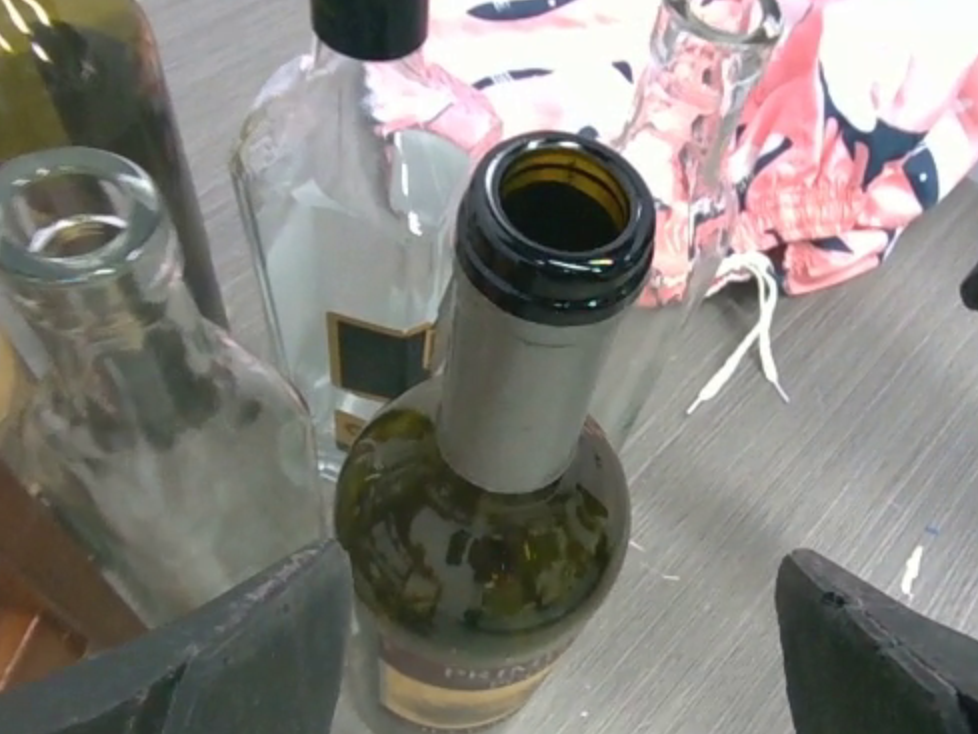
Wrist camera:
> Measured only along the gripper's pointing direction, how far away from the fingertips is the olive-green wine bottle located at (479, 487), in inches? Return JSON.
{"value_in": 1.1}
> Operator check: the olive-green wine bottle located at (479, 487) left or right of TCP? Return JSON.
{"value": "left"}
